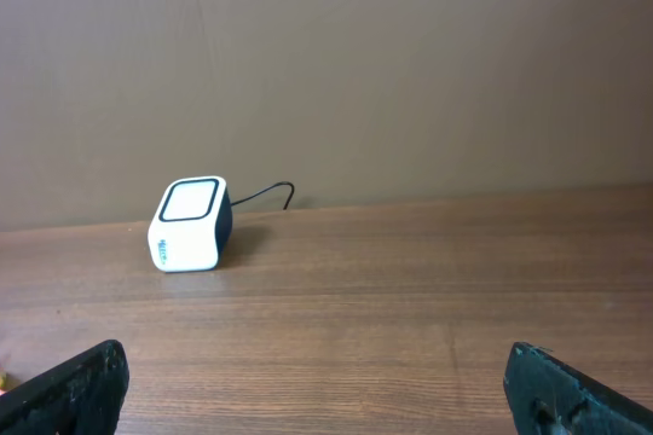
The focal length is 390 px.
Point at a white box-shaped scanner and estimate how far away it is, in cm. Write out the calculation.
Pixel: (190, 230)
Endpoints: (151, 224), (231, 224)
Apparent size = 231 - 151 = 80 px
Physical size ≈ 10.1 cm
Depth = focal length · physical size / apparent size = 390 · 10.1 / 80 = 49.2 cm
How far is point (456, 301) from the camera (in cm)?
39.1
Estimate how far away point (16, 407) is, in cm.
6.2
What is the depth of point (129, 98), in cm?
61.1
